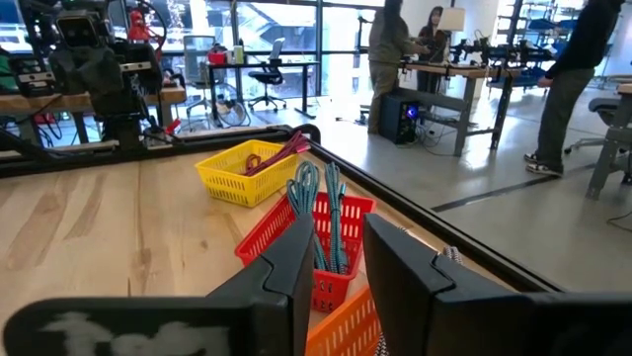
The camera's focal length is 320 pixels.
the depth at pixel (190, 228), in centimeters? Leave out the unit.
42.9

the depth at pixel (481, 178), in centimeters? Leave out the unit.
269.4

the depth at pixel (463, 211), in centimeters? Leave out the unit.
217.7

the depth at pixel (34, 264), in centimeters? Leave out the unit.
35.6

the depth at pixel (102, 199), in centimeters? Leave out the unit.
50.5

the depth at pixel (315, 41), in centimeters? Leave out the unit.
440.7

